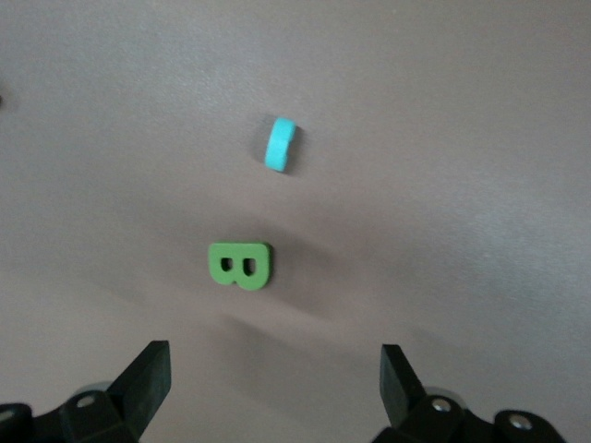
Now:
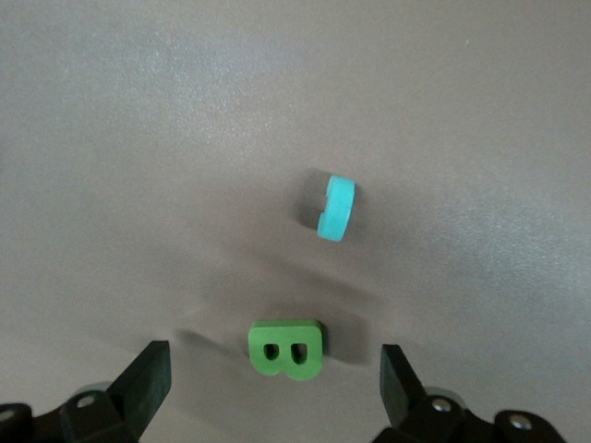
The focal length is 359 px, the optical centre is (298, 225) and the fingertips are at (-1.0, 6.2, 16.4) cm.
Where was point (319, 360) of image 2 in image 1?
[265, 273]
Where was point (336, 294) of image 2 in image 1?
[283, 222]
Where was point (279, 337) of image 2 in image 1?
[233, 252]
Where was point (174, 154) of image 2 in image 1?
[155, 98]
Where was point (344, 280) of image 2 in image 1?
[289, 208]
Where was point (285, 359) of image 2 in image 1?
[238, 271]
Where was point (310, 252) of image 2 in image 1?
[259, 181]
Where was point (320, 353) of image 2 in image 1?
[267, 267]
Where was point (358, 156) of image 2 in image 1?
[302, 101]
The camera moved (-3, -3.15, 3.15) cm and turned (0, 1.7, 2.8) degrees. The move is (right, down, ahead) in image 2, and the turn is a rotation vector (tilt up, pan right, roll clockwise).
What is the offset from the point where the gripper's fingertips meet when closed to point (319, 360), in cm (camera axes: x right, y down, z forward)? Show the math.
In image 1: (265, 273)
Lens distortion: small
Corrected for the turn = (265, 273) rotated by (0, -1.7, -2.8) degrees = (257, 275)
Parallax in y = 275 - 360 = -85 px
Pixels from centre = 275 - 225 = 50 px
Depth = (focal length * move down - pixels from centre * move ahead) / parallax = (359 * (-3.15) - 50 * 3.15) / (-85) = (-1130.85 - 157.5) / (-85) = -1288.35 / (-85) = 15.2 cm
Right of the camera = (x - centre x) * depth / focal length = (319 - 298) * 15.2 / 359 = 0.9 cm
Down from the camera = (y - centre y) * depth / focal length = (360 - 225) * 15.2 / 359 = 5.7 cm
From the fingertips = (right, down, depth) - fingertips = (0.9, 5.7, 15.2) - (-1.0, 6.2, 16.4) = (1.9, -0.5, -1.2) cm
Between the fingers? yes
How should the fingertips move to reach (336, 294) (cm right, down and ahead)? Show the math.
In image 1: (283, 222)
Lens distortion: small
Corrected for the turn = (283, 222) rotated by (0, -1.7, -2.8) degrees = (272, 223)
Parallax in y = 223 - 294 = -71 px
Pixels from centre = 223 - 225 = -2 px
Depth = (focal length * move down - pixels from centre * move ahead) / parallax = (359 * (-3.15) - (-2) * 3.15) / (-71) = (-1130.85 - (-6.3)) / (-71) = -1124.55 / (-71) = 15.8 cm
Right of the camera = (x - centre x) * depth / focal length = (336 - 298) * 15.8 / 359 = 1.7 cm
Down from the camera = (y - centre y) * depth / focal length = (294 - 225) * 15.8 / 359 = 3.0 cm
From the fingertips = (right, down, depth) - fingertips = (1.7, 3.0, 15.8) - (-1.0, 6.2, 16.4) = (2.7, -3.2, -0.6) cm
Between the fingers? no
